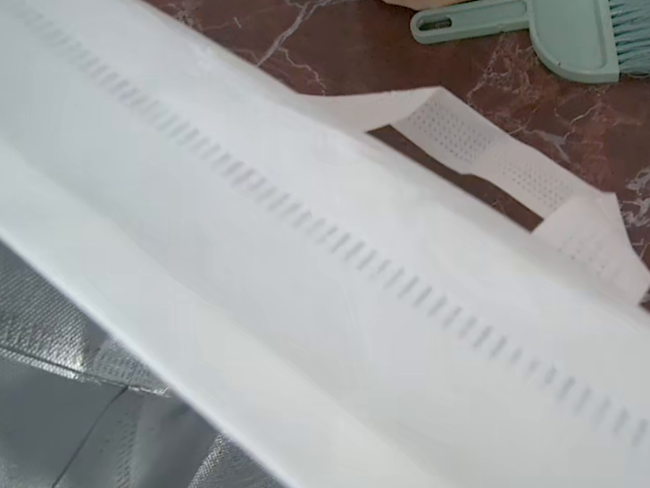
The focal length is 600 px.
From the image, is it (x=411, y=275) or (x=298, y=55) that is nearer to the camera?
(x=411, y=275)

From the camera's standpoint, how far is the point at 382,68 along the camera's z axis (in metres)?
0.422

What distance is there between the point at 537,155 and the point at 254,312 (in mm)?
307

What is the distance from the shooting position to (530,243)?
86mm

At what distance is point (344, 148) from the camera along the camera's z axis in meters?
0.097

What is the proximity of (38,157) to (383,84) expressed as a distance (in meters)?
0.338

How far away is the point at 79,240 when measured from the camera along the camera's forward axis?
0.304 ft

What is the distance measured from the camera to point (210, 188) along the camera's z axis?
9.6 cm

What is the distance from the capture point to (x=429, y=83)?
40.4 centimetres

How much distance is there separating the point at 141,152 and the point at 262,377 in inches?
1.54

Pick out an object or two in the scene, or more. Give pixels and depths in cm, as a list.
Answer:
- green hand brush (620, 2): 36.2 cm

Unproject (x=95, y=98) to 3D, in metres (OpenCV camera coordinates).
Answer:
(-0.034, -0.021, 0.108)

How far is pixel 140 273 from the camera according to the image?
9.0cm

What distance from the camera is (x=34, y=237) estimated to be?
0.307 feet

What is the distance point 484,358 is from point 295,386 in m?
0.024

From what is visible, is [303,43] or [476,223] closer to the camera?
[476,223]

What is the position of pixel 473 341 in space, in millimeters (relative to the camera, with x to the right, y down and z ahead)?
(20, 12, 79)

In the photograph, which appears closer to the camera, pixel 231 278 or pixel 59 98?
pixel 231 278
